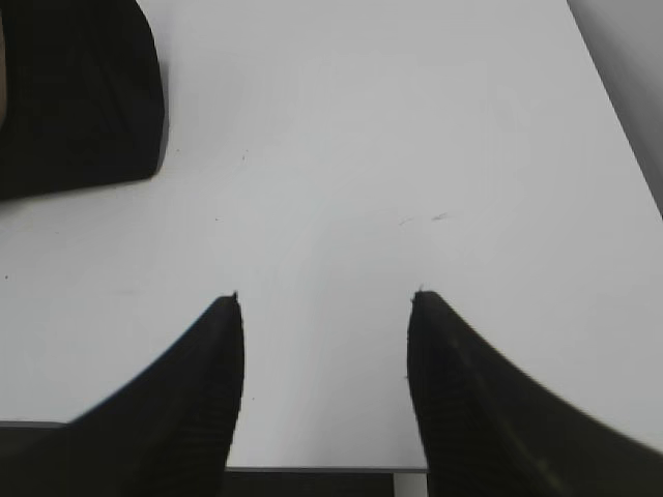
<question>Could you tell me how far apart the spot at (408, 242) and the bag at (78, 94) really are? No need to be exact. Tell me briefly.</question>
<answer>~10 inches</answer>
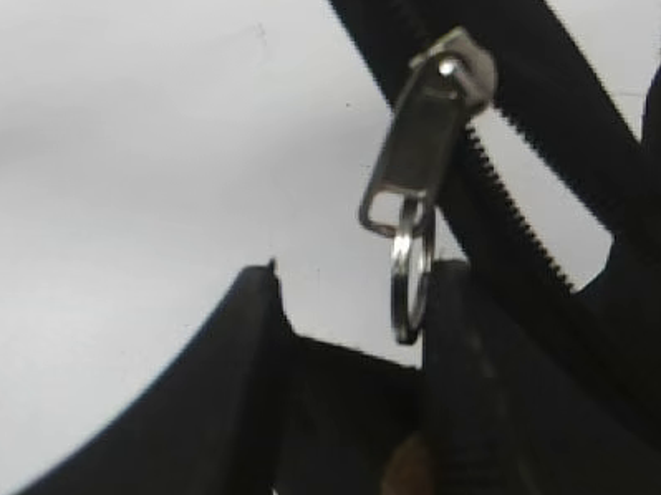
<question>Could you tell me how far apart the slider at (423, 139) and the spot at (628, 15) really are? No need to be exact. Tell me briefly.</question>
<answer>~11 inches</answer>
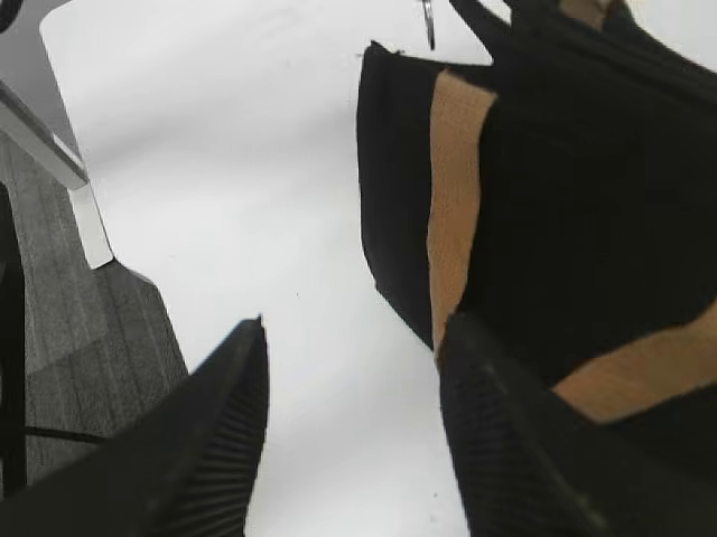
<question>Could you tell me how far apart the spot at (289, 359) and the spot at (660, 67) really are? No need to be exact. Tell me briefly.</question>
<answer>~11 inches</answer>
